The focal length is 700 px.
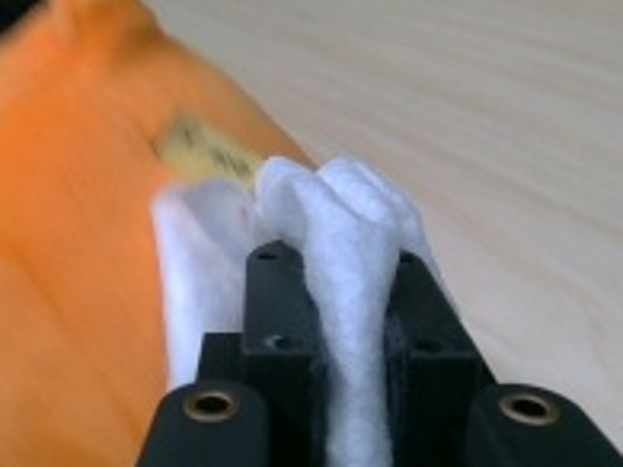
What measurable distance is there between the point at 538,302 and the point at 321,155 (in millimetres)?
120

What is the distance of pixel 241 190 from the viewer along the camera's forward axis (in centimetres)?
12.2

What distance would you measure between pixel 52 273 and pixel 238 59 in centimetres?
29.7

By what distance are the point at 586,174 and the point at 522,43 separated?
9.8cm

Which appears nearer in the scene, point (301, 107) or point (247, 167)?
point (247, 167)

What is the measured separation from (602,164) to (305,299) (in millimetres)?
206

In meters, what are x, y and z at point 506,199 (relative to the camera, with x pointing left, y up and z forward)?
(-0.070, 0.012, 0.258)

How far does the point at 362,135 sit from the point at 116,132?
7.71 inches

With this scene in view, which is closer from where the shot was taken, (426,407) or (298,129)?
(426,407)

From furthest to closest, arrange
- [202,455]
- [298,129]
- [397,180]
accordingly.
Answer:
[298,129], [397,180], [202,455]

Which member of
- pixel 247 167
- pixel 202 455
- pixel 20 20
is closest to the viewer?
pixel 202 455

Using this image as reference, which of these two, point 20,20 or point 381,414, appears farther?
point 20,20

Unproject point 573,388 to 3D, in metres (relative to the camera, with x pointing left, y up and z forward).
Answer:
(-0.072, -0.043, 0.198)

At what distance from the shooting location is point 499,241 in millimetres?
244

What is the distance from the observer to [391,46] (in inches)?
14.03

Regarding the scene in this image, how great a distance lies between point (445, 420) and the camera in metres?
0.077

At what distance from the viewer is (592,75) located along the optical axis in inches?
11.81

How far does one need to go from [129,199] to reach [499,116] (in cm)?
21.5

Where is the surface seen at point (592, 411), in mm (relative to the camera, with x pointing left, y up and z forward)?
(-75, -48, 192)

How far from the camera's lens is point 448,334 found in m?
0.080

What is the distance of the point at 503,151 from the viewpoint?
278 millimetres

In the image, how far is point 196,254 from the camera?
10.2 centimetres

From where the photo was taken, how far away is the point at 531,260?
0.771 feet
